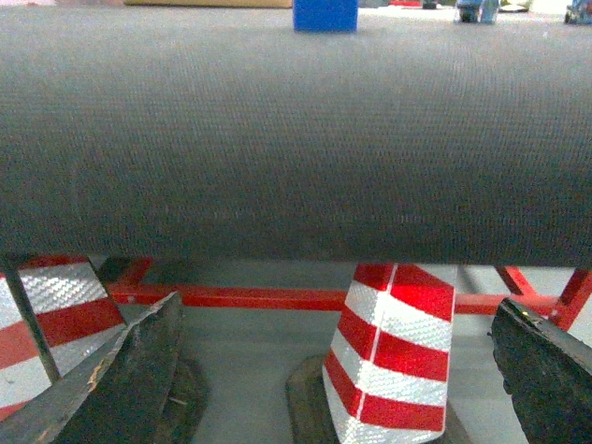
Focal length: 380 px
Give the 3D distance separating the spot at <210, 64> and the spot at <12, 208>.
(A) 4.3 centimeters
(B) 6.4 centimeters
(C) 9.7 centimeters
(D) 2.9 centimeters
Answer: C
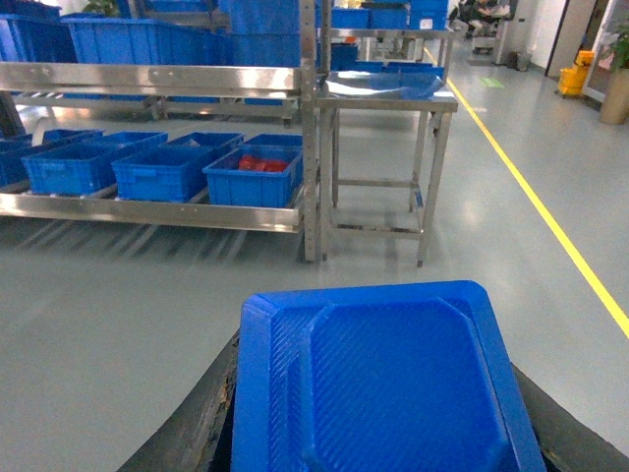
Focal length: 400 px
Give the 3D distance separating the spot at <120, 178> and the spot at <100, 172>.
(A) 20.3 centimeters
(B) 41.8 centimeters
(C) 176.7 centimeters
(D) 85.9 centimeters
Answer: A
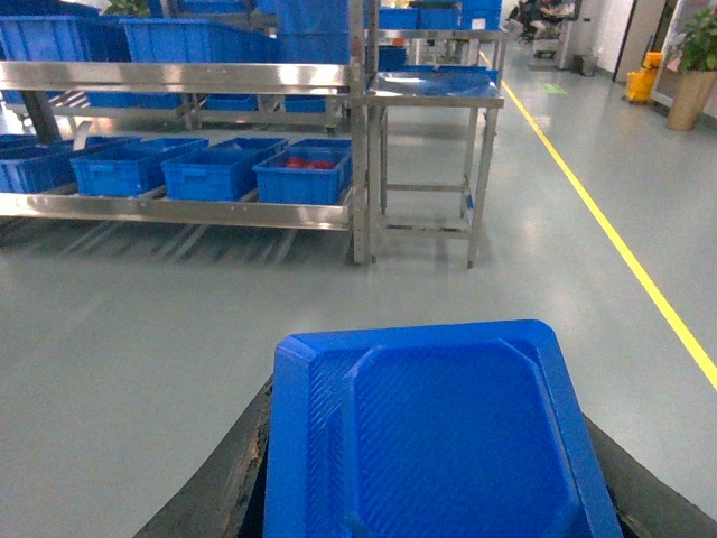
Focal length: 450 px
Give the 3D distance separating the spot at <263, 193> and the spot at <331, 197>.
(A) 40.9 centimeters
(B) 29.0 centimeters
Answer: B
